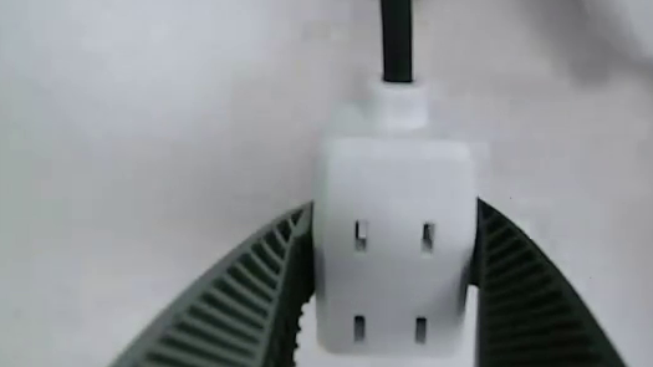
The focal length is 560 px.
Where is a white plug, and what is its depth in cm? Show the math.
Location: (393, 215)
Opposite edges: (313, 216), (475, 222)
Span in pixels = √((475 - 313)² + (222 - 216)²) = 162 px
True span ≈ 3.0 cm
Depth = focal length · true span / span in pixels = 560 · 3.0 / 162 = 10.4 cm
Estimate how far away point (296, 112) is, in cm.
13.3
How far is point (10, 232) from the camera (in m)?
0.146
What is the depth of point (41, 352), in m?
0.166
